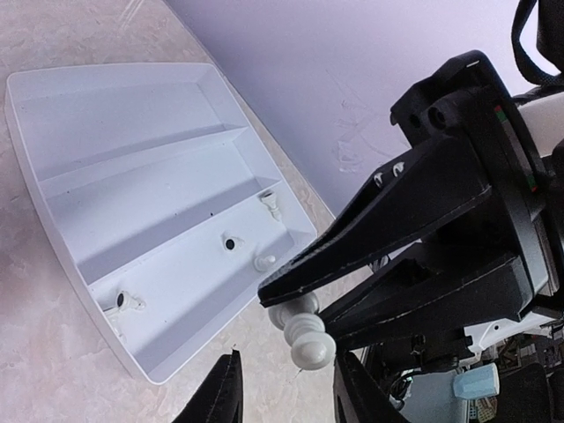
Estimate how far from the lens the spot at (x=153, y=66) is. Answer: around 29.7 centimeters
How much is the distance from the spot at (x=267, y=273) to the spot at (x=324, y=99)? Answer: around 31.4 centimeters
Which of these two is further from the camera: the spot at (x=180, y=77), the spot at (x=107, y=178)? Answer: the spot at (x=180, y=77)
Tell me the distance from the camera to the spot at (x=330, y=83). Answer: around 47.8 centimeters
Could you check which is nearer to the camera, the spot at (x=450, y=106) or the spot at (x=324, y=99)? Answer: the spot at (x=450, y=106)
